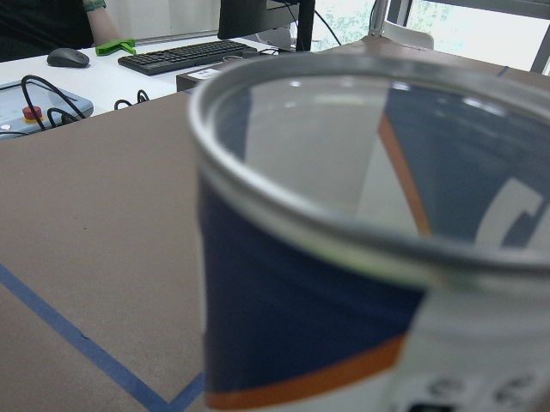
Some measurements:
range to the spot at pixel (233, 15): 88.6 cm
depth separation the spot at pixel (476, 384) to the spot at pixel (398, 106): 5.8 cm
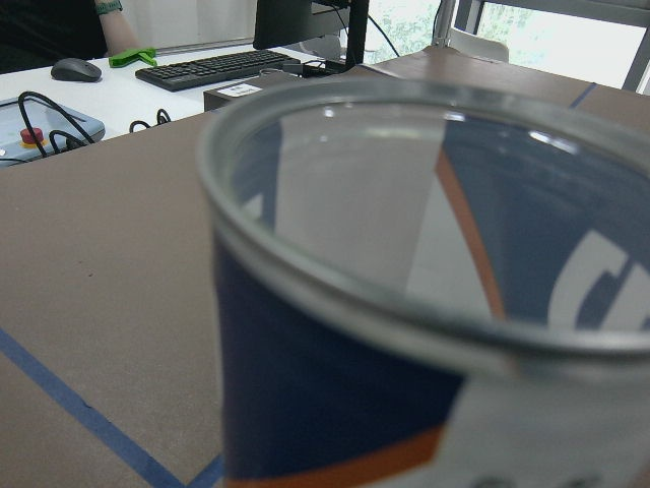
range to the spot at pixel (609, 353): 17.0 cm
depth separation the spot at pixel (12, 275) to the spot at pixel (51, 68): 75.9 cm
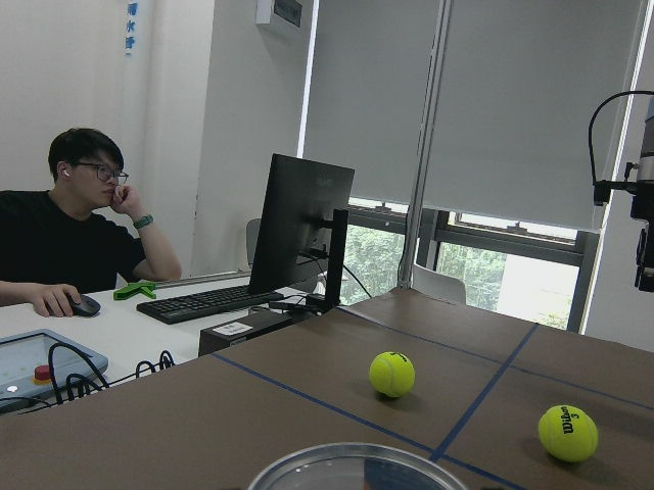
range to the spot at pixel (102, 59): 240.8 cm
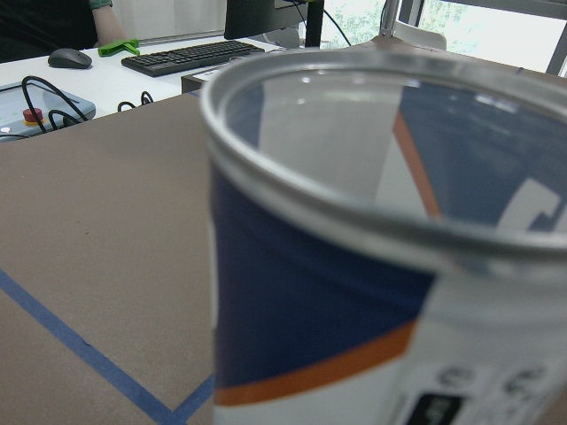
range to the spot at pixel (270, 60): 21.1 cm
